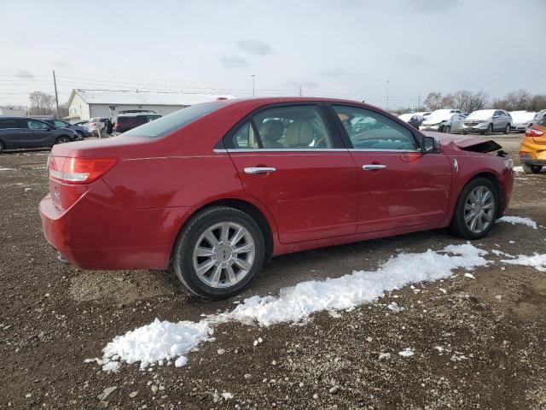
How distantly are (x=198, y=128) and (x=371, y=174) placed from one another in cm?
163

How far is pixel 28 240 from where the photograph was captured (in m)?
4.93

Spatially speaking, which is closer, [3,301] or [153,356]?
[153,356]

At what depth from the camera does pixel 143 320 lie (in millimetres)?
3047

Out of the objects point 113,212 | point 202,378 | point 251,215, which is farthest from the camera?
point 251,215

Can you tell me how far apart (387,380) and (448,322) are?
33.5 inches

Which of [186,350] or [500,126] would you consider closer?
[186,350]

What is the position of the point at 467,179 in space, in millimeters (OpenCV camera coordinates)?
(2112, -273, 4656)

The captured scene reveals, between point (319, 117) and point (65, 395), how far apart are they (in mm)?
2829

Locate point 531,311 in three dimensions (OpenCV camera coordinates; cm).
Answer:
(187, 77, 312)

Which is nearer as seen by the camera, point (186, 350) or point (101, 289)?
point (186, 350)

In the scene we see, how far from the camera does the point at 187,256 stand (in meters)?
3.15

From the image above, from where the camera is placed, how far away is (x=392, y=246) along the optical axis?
457 centimetres

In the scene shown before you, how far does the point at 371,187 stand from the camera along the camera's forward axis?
3.91m

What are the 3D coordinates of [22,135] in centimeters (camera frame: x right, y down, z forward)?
(-1097, -305, 1883)

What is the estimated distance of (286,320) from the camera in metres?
2.98

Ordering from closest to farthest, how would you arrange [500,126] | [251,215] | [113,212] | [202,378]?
[202,378] → [113,212] → [251,215] → [500,126]

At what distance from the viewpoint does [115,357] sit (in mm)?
2584

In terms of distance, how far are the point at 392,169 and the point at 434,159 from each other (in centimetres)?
65

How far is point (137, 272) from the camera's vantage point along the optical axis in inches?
154

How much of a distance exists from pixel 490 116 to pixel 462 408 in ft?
93.8

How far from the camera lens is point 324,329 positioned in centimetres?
287

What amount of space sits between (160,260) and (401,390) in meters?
1.82
